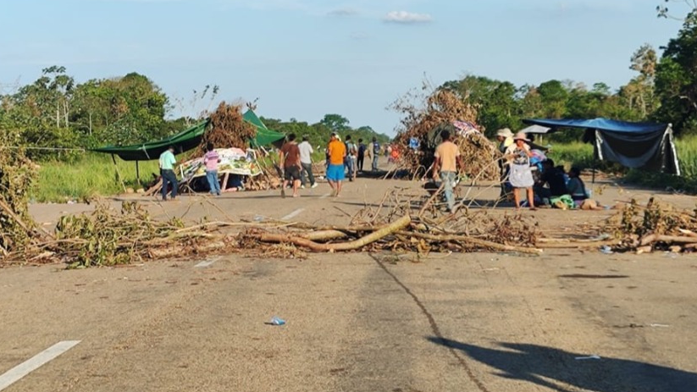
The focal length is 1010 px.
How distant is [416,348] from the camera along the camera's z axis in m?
8.05

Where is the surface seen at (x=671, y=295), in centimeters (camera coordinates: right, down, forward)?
(337, 104, 1075)

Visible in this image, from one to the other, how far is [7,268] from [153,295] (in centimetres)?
409

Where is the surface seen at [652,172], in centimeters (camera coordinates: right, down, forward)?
(990, -78, 3345)

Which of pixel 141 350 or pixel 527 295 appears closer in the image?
pixel 141 350

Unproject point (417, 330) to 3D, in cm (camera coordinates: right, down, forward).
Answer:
(60, 117, 882)

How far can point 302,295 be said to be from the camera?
35.8ft

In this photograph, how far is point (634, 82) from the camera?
257 feet

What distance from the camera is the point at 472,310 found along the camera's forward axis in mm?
9866

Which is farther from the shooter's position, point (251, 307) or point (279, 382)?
point (251, 307)

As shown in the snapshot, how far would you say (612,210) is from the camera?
883 inches

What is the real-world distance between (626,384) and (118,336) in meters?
4.24

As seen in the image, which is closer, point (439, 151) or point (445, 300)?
point (445, 300)

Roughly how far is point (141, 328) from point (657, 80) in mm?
44686

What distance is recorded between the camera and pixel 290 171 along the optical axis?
29.1 m

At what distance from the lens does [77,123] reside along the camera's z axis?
2172 inches

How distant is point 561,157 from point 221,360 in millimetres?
51998

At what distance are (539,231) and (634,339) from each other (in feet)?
28.7

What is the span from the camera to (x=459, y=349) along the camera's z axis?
26.3 ft

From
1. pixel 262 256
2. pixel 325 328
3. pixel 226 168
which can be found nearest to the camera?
pixel 325 328

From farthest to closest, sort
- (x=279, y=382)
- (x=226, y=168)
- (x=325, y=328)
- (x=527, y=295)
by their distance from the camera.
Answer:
(x=226, y=168) → (x=527, y=295) → (x=325, y=328) → (x=279, y=382)

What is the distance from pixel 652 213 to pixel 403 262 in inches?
159

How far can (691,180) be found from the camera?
107 ft
